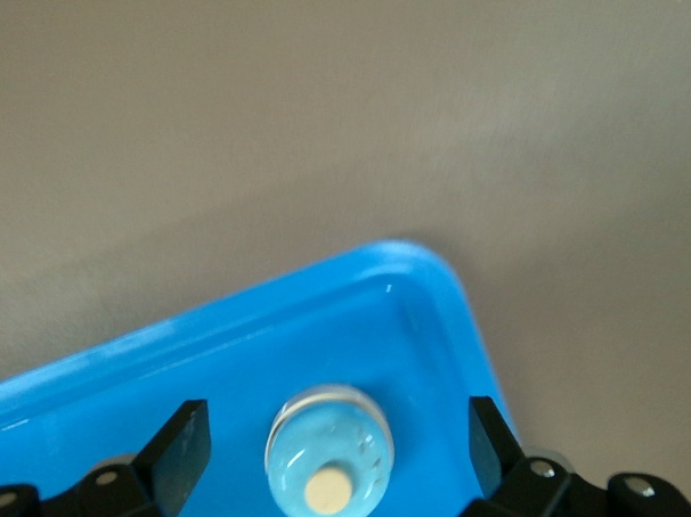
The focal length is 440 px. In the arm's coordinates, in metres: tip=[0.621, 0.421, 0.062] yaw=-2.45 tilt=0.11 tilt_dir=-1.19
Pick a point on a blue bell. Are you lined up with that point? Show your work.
Blue bell: at (332, 440)
Spot straight below the gripper: (341, 358)
Offset right in the image: about -0.005 m
Offset up in the image: about -0.027 m
Image right, in the arm's axes = (cos(yaw), sin(yaw)) = (cos(-2.45), sin(-2.45)) = (-0.770, -0.638)
Image up, in the arm's axes = (-sin(yaw), cos(yaw)) = (0.638, -0.770)
Move = offset right * image right + offset up * image up = -0.005 * (-0.770, -0.638) + (-0.027) * (0.638, -0.770) = (-0.013, 0.024) m
Goal = tip + move = (0.621, 0.421) + (-0.013, 0.024) = (0.608, 0.445) m
Distance to move = sqrt((-0.013)^2 + 0.024^2) = 0.027 m
Lined up (within 0.02 m)? 0.027 >= 0.02, so no
